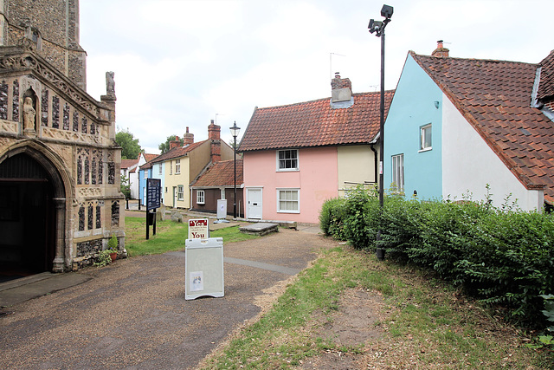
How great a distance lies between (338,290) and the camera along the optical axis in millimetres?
6898

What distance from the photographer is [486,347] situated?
420 centimetres

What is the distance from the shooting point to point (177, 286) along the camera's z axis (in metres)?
7.85

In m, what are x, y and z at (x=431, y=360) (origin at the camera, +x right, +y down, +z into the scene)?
(1.90, 2.14, 4.02)

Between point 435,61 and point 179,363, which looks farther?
point 435,61

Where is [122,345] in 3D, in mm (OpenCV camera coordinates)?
(-2302, 2386, 4883)

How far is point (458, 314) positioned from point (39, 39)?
1827 cm

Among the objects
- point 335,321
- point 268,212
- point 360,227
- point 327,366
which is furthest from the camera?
point 268,212

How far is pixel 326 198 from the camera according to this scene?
2067 centimetres

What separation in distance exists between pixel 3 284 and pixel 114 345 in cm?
591

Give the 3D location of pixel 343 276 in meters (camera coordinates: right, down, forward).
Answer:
(1.61, 2.23, 7.95)

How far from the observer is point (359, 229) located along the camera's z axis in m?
11.5

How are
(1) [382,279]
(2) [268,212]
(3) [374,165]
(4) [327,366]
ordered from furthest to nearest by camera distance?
1. (2) [268,212]
2. (3) [374,165]
3. (1) [382,279]
4. (4) [327,366]

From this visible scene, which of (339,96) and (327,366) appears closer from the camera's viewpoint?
(327,366)

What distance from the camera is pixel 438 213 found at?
21.2ft

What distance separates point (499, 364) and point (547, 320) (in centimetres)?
90

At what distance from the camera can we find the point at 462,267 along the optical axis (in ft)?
18.8

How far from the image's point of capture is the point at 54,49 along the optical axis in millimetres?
15141

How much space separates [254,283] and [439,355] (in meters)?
4.58

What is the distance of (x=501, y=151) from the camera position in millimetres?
7867

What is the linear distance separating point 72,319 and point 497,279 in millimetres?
7229

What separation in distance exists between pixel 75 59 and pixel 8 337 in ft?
48.7

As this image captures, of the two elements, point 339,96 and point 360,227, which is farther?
point 339,96
